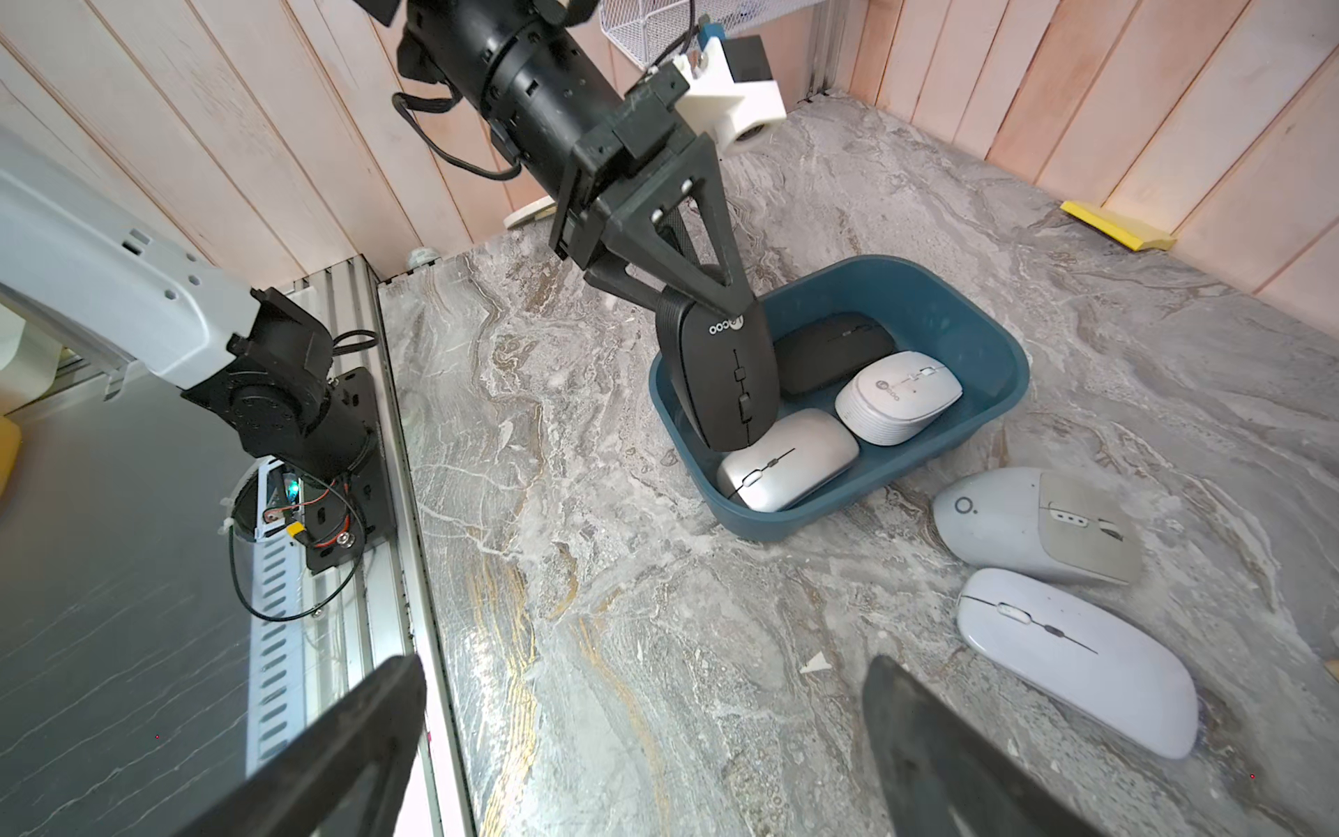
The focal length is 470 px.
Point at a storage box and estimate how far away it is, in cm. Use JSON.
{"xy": [890, 289], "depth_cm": 39.4}
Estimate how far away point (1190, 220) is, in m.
0.429
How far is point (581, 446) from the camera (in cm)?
41.1
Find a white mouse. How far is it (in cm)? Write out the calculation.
Position in the image: (1053, 637)
Opposite edges: (1060, 700), (1107, 612)
Apparent size = √((1107 − 1060)² + (700 − 612)²) = 100 px
Real size ≈ 5.7 cm
Depth = focal length × real size ÷ apparent size = 470 × 5.7 ÷ 100 = 26.8 cm
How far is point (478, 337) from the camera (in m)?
0.511
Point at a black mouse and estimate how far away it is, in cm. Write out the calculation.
Position in the image: (718, 353)
Opposite edges: (707, 306), (740, 448)
Apparent size = √((740 − 707)² + (448 − 306)²) = 146 px
Real size ≈ 8.0 cm
Depth = focal length × real size ÷ apparent size = 470 × 8.0 ÷ 146 = 25.8 cm
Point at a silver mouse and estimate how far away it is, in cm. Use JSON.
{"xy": [769, 475], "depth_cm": 34.0}
